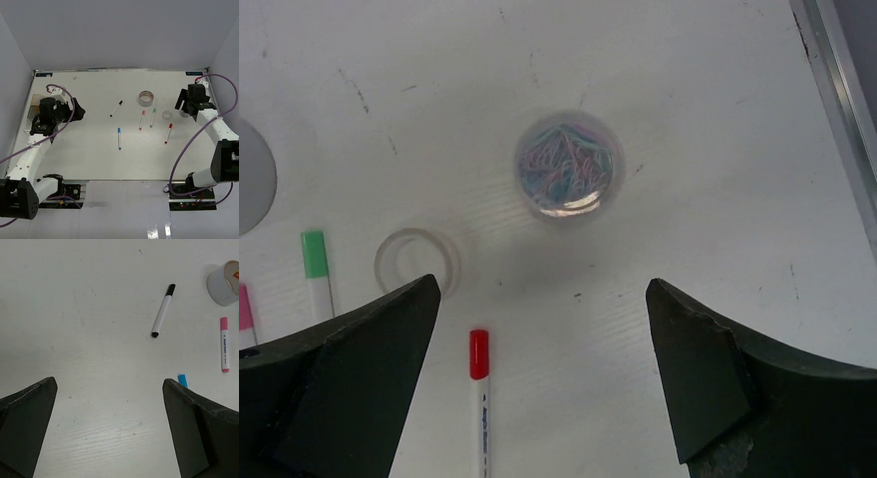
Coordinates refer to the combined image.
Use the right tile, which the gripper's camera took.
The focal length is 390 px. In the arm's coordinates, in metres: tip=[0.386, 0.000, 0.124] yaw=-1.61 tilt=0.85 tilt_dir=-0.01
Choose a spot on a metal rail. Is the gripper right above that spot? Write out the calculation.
Metal rail: at (837, 89)
Where the gripper would land: (554, 264)
Offset right in the picture ≈ 0.187 m
Offset up in the picture ≈ 0.118 m
Picture right, in the arm's axes = (cos(yaw), sin(yaw)) = (cos(-1.61), sin(-1.61)) = (-0.039, -0.999)
Picture up, in the arm's axes = (-sin(yaw), cos(yaw)) = (0.999, -0.039)
Move = offset right × picture right + offset up × picture up = 0.187 × (-0.039, -0.999) + 0.118 × (0.999, -0.039) = (0.111, -0.191) m
Target = tip + move = (0.386, 0.000) + (0.111, -0.191) = (0.497, -0.191) m
Length of the move = √(0.111² + (-0.191)²) = 0.221 m
Lined up (within 0.02 m)? 0.221 ≥ 0.02, so no
